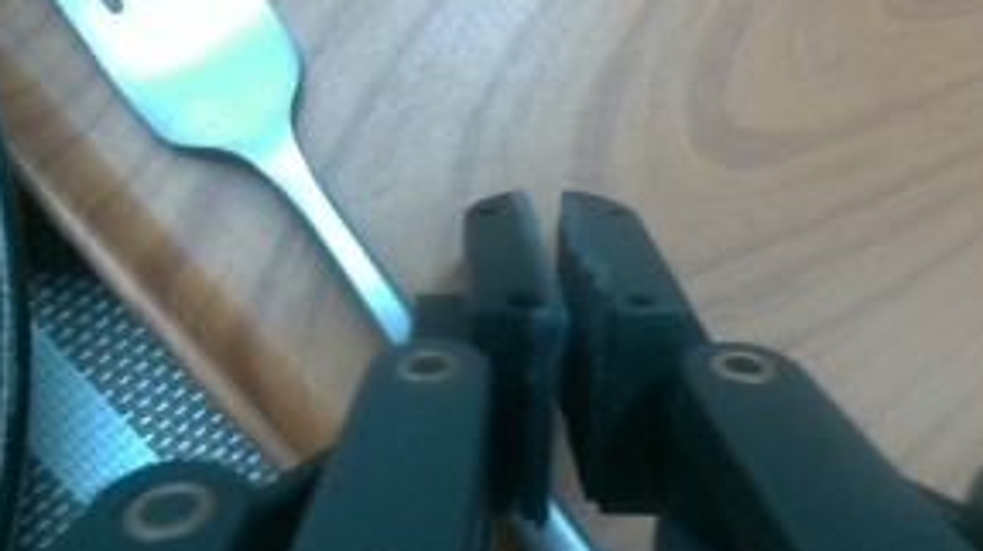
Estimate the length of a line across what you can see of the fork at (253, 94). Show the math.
Actual span ≈ 2.0 cm
Edges: (179, 146), (300, 62)
Span in pixels = √((300 − 179)² + (146 − 62)²) = 147 px
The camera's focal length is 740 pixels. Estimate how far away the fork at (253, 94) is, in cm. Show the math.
Distance = focal length × actual span ÷ span in pixels = 740 × 2.0 ÷ 147 = 10.1 cm
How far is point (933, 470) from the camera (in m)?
0.12
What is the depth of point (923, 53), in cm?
12.7
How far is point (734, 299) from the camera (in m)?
0.12
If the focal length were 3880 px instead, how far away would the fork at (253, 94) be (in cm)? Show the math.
Distance = focal length × actual span ÷ span in pixels = 3880 × 2.0 ÷ 147 = 52.8 cm
